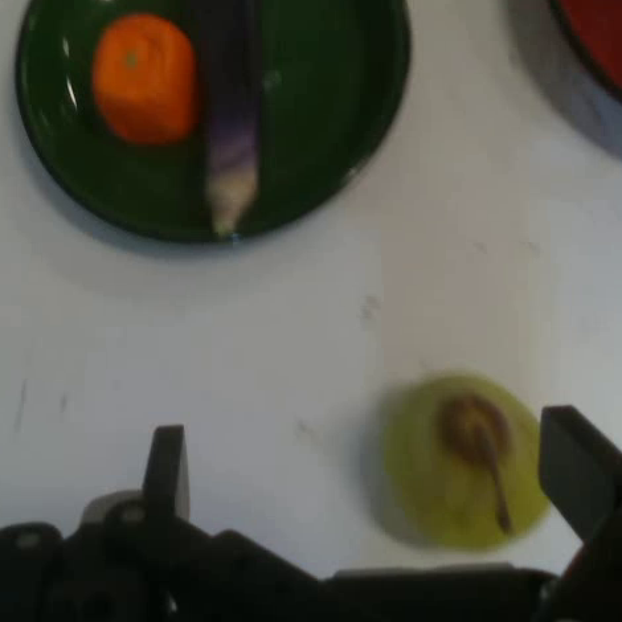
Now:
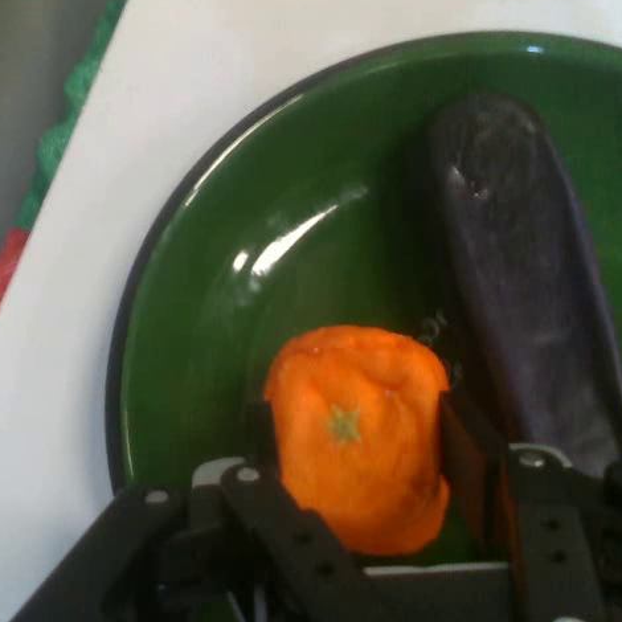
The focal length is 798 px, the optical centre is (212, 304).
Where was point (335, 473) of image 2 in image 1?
[108, 71]
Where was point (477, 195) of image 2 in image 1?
out of view
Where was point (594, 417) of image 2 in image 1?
[239, 63]
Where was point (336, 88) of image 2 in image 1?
out of view
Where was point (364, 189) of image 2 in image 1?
out of view
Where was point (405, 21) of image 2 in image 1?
out of view
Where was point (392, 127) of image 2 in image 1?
out of view
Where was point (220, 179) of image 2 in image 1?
out of view
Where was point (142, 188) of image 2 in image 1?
out of view
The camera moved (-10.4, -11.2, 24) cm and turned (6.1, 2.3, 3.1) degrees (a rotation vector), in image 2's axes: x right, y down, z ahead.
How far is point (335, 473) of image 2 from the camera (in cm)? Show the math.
Same point in image 1: (108, 71)
Lens distortion: small
Without the rotation = (108, 71) rotated by (-6.1, -2.3, -3.1) degrees = (68, 166)
Parallax in y = 166 - 473 = -307 px
Pixels from centre = 166 - 304 = -138 px
Depth = (focal length · move down - pixels from centre · move ahead) / parallax = (798 · (-11.2) - (-138) · 24) / (-307) = (-8937.6 - (-3312)) / (-307) = -5625.6 / (-307) = 18.3 cm
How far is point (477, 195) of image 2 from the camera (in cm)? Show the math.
Same point in image 1: out of view, so can't triangulate
Depth ≈ 22.7 cm
